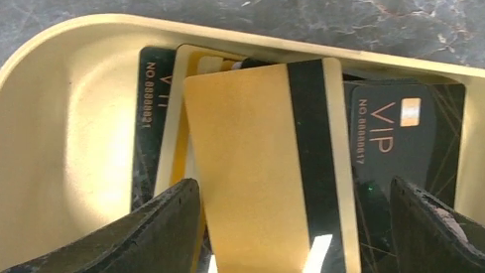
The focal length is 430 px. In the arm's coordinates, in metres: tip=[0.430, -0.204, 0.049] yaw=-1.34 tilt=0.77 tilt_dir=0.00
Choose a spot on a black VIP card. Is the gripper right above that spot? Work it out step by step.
Black VIP card: at (404, 111)
Spot straight below the gripper: (290, 185)
Gap right in the image: about 0.047 m
Gap up in the image: about 0.025 m
Image right, in the arm's axes = (cos(yaw), sin(yaw)) = (cos(-1.34), sin(-1.34)) = (0.229, -0.973)
Image up, in the arm's axes = (-sin(yaw), cos(yaw)) = (0.973, 0.229)
Move = gap right * image right + gap up * image up = 0.047 * (0.229, -0.973) + 0.025 * (0.973, 0.229) = (0.035, -0.040) m
Goal = tip + move = (0.430, -0.204) + (0.035, -0.040) = (0.465, -0.244) m
Distance to move = sqrt(0.035^2 + (-0.040)^2) = 0.053 m
Lined up (within 0.02 m)? 0.053 >= 0.02, so no
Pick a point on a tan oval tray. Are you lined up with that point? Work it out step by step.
Tan oval tray: at (56, 128)
Spot straight below the gripper: (290, 185)
Gap right in the image: about -0.081 m
Gap up in the image: about 0.021 m
Image right, in the arm's axes = (cos(yaw), sin(yaw)) = (cos(-1.34), sin(-1.34)) = (0.229, -0.973)
Image up, in the arm's axes = (-sin(yaw), cos(yaw)) = (0.973, 0.229)
Move = gap right * image right + gap up * image up = -0.081 * (0.229, -0.973) + 0.021 * (0.973, 0.229) = (0.002, 0.084) m
Goal = tip + move = (0.430, -0.204) + (0.002, 0.084) = (0.432, -0.120) m
Distance to move = sqrt(0.002^2 + 0.084^2) = 0.084 m
Lined up (within 0.02 m)? 0.084 >= 0.02, so no
